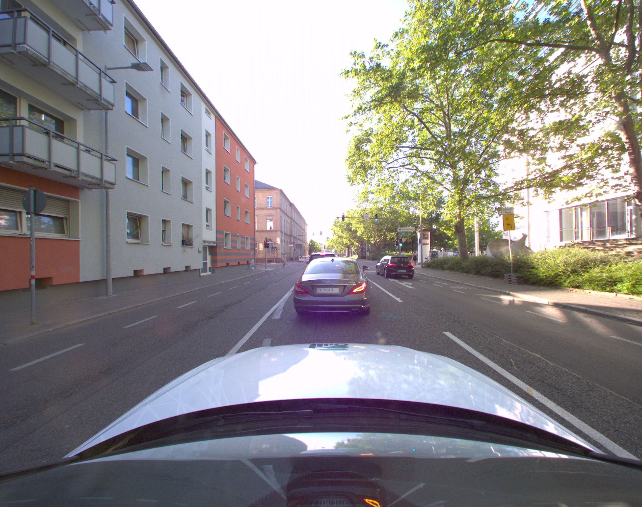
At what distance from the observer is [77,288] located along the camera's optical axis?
27.3 feet

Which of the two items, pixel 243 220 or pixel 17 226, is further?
pixel 243 220

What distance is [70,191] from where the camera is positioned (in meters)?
7.95

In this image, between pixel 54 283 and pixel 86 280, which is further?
pixel 86 280

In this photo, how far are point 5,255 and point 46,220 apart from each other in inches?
67.9

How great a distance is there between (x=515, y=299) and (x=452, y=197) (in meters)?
12.2

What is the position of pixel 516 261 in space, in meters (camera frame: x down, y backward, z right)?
(0.42, -11.48, 9.15)

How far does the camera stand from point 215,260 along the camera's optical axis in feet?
60.2

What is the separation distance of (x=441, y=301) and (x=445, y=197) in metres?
11.3

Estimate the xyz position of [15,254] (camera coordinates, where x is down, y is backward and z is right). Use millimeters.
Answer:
(67, -6542, -8441)

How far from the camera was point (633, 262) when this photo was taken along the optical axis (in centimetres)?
739

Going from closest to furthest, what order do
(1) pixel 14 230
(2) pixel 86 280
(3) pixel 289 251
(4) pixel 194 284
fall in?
1. (1) pixel 14 230
2. (2) pixel 86 280
3. (4) pixel 194 284
4. (3) pixel 289 251

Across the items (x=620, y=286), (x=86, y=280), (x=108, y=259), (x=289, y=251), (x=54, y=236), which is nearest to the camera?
(x=620, y=286)

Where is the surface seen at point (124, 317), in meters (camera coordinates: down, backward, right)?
(1.76, -6.52, -5.45)

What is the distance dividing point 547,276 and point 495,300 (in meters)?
3.78

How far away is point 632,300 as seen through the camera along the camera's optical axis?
6.66 meters

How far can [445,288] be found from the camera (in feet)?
34.4

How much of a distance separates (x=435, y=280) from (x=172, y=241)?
1490 centimetres

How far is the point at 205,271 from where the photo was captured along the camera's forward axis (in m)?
17.6

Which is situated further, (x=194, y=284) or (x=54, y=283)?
(x=194, y=284)

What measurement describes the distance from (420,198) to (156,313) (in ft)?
66.6

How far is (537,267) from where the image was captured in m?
10.2

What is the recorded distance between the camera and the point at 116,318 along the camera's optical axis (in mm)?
6403
